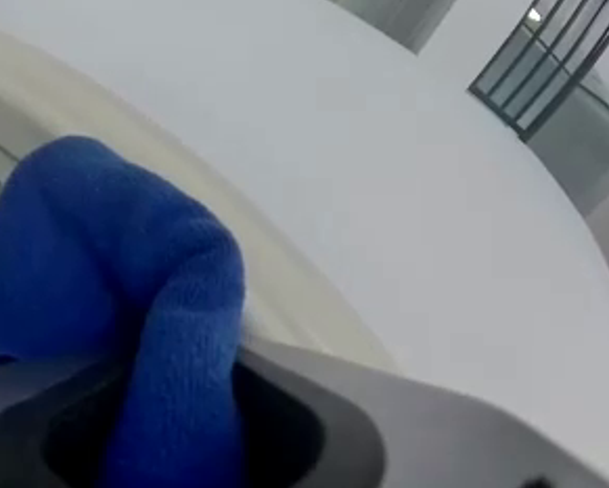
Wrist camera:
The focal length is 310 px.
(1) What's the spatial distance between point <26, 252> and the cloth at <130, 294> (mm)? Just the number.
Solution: 33
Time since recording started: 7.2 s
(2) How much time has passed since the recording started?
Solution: 7.2 seconds
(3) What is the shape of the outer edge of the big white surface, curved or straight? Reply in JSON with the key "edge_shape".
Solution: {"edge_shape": "curved"}
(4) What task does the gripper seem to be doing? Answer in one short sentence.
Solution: It seems to be wiping a white surface with a blue cloth.
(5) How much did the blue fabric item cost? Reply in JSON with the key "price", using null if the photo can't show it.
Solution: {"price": null}
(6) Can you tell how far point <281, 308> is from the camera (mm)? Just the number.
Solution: 113
